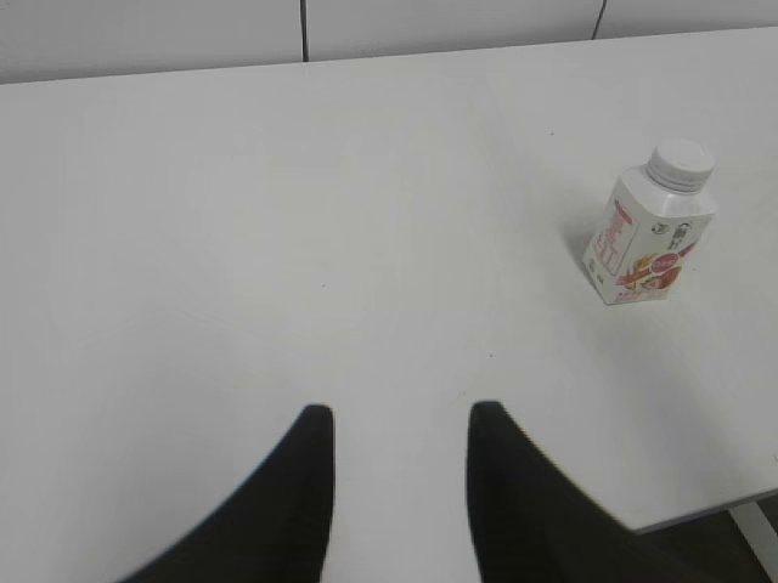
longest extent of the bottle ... 109 mm
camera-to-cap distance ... 321 mm
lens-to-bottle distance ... 341 mm
